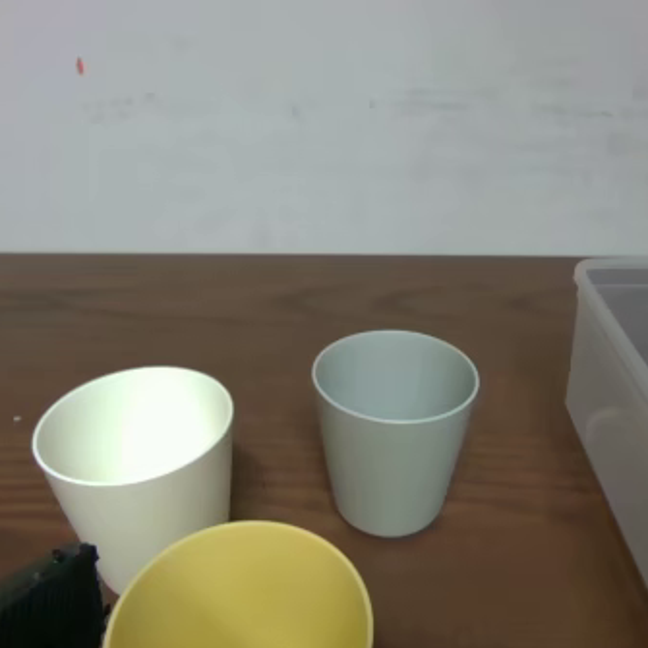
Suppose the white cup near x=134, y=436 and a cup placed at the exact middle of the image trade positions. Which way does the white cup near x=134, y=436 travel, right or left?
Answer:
right
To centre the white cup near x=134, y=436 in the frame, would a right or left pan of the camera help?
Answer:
left
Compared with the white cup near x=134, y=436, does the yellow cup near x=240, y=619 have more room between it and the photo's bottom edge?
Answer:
no
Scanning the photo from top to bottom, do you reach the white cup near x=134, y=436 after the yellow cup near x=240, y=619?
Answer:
no
